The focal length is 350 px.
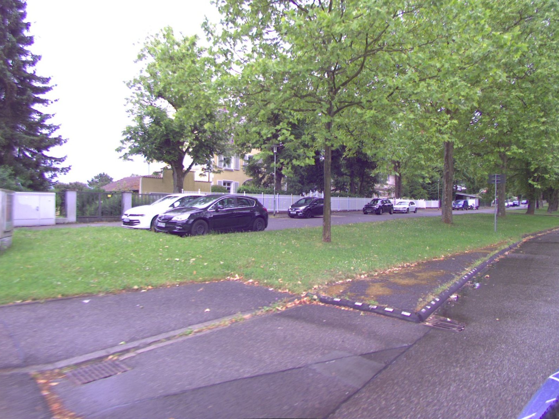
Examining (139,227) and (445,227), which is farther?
(445,227)

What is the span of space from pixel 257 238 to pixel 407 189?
5937cm

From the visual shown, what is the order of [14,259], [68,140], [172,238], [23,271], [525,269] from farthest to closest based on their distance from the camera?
1. [68,140]
2. [172,238]
3. [525,269]
4. [14,259]
5. [23,271]

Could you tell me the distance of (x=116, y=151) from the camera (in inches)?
892

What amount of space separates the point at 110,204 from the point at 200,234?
11537 mm

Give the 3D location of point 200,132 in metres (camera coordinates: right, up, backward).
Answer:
(-4.79, 4.49, -21.02)

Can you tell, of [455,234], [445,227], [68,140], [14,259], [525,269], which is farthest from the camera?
[68,140]

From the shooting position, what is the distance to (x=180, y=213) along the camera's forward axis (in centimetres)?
1118

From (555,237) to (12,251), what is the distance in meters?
21.8

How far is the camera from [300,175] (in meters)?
38.4

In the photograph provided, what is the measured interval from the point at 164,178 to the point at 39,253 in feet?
65.4

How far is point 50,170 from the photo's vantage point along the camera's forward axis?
18.8 m

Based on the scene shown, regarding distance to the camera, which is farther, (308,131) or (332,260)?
(308,131)

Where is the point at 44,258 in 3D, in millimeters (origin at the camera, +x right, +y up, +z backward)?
(-4876, -985, -7255)

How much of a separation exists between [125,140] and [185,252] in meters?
16.1

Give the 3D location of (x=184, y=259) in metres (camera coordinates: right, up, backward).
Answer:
(-2.14, -1.08, -7.84)

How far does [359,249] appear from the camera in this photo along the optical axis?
9773 mm

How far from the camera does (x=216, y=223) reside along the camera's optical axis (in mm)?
11813

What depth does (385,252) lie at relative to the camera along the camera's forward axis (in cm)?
938

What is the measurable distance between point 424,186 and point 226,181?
131 feet

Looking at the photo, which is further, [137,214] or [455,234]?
[455,234]

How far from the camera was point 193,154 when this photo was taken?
2409cm

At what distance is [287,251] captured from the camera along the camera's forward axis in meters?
9.08
